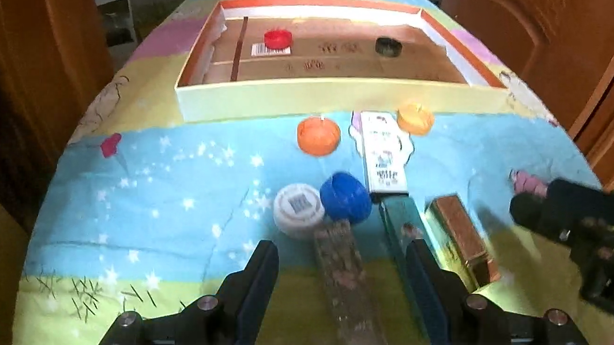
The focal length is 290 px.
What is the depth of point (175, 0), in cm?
142.7
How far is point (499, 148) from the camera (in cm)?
23.3
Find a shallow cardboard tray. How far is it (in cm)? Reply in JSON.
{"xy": [300, 91], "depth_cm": 20.2}
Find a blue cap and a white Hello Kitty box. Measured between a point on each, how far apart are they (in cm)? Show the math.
Blue cap: at (346, 195), depth ≈ 16.0 cm
White Hello Kitty box: at (382, 152), depth ≈ 19.3 cm
Difference in the image plane ≈ 3.6 cm
Depth difference = 19.3 - 16.0 = 3.3 cm
Distance = √(difference in the image plane² + depth difference²) = √(3.6² + 3.3²) = 4.9 cm
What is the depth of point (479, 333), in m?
0.061
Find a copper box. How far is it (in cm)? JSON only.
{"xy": [460, 242], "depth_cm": 14.6}
